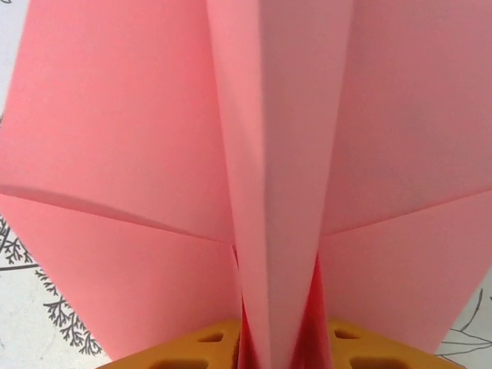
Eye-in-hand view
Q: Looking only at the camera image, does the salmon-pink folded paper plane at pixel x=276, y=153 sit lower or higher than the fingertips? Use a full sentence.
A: In the camera image, the salmon-pink folded paper plane at pixel x=276, y=153 appears higher than the fingertips.
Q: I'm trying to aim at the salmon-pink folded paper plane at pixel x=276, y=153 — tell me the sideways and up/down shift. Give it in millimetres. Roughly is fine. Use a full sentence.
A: To center the salmon-pink folded paper plane at pixel x=276, y=153 on the tool axis, the gripper moves 1 mm to the left and 52 mm up.
